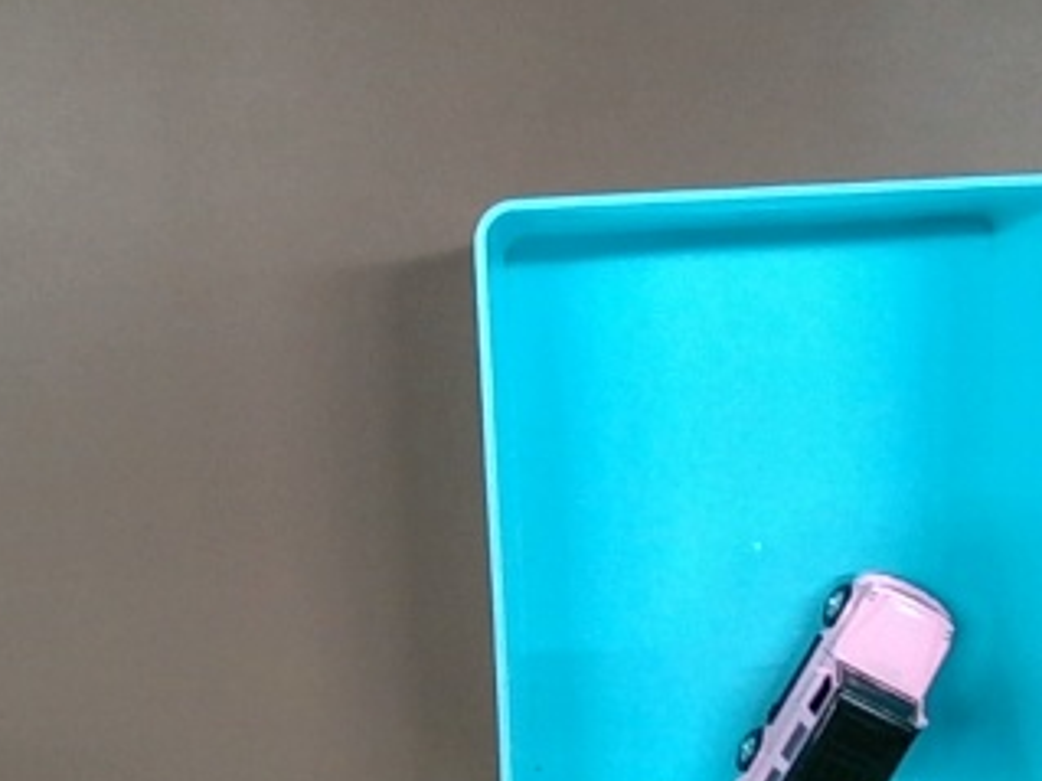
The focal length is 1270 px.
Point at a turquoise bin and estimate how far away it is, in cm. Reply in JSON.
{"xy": [765, 393], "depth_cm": 57.2}
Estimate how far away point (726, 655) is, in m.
0.592
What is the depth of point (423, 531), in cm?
58.3
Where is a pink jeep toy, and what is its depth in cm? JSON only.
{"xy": [821, 759], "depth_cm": 53.3}
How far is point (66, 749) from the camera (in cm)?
60.4
